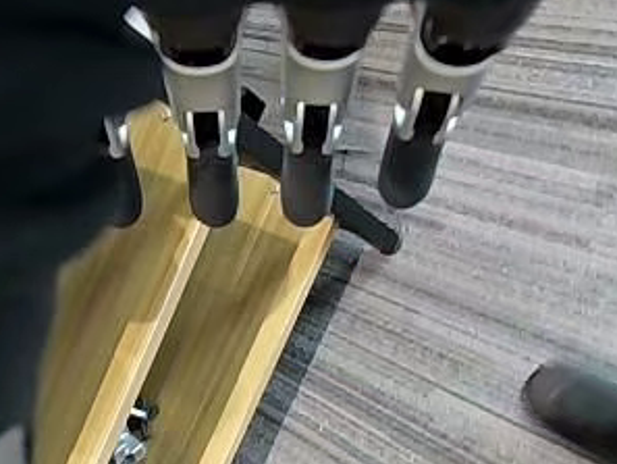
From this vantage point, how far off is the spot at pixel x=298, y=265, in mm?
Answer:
It's about 682 millimetres away.
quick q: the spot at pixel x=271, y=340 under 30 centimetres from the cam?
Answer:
no
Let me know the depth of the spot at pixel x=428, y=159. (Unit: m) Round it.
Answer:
About 0.18 metres from the camera.
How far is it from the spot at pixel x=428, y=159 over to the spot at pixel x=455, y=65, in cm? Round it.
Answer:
Estimated: 5 centimetres.
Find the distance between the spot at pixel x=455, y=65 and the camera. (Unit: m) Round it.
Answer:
The spot at pixel x=455, y=65 sits about 0.14 metres away.
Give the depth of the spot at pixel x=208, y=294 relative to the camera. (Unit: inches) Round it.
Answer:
The camera is 28 inches from the spot at pixel x=208, y=294.
